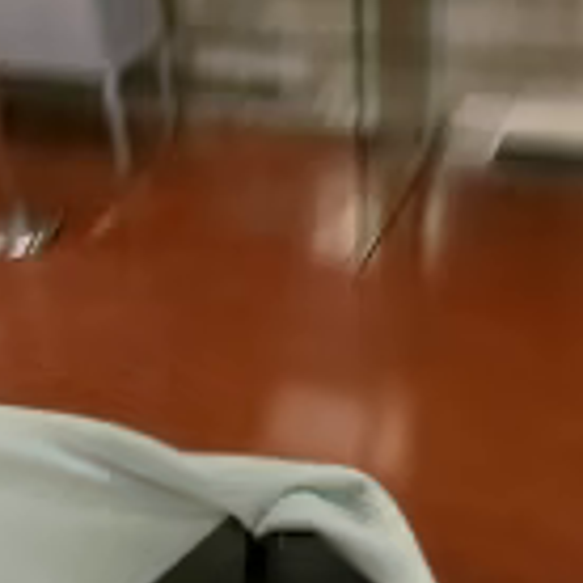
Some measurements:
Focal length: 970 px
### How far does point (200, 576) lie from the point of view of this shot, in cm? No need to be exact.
15 cm

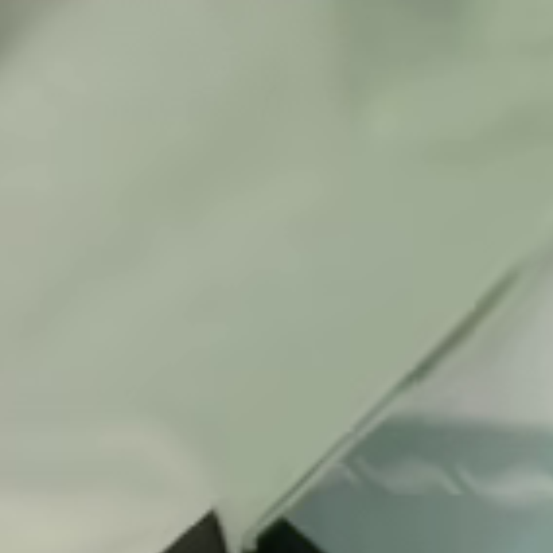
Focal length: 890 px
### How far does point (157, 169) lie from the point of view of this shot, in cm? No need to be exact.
28 cm

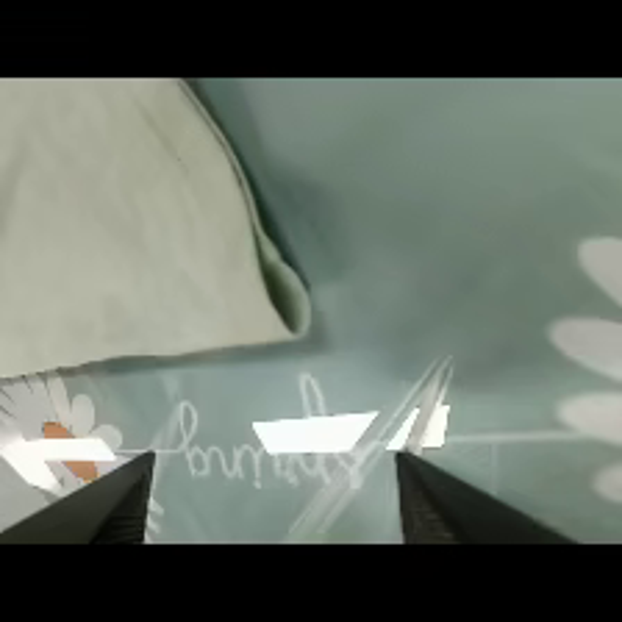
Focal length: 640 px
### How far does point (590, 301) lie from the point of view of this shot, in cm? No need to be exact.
14 cm

